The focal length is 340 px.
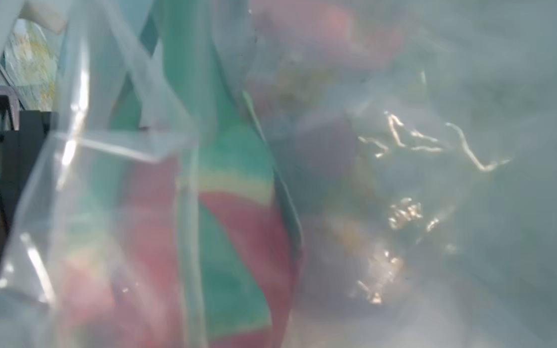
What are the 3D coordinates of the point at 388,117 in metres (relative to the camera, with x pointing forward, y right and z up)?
(0.118, 0.034, 0.016)

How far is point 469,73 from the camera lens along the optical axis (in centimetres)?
10.5

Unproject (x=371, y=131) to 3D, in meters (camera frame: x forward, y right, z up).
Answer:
(0.122, 0.030, 0.013)

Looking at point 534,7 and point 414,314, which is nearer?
point 534,7

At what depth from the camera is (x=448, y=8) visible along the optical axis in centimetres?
10.6

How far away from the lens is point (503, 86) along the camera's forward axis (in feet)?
0.333

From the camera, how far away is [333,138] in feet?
0.426

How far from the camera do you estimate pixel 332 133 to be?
13.0 cm

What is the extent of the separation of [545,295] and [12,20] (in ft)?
0.570

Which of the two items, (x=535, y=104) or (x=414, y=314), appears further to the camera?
(x=414, y=314)

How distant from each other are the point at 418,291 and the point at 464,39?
72 millimetres

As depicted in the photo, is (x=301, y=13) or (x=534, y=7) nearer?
(x=534, y=7)

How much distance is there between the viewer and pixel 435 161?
113 mm

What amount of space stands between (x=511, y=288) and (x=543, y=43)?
0.060 metres

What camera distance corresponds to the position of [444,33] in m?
0.107

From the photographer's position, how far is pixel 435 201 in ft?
0.375

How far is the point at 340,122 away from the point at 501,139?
1.78 inches

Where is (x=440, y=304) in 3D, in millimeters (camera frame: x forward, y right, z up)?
(118, 51, -40)

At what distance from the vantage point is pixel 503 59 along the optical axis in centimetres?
10.1

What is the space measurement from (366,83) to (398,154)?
24mm
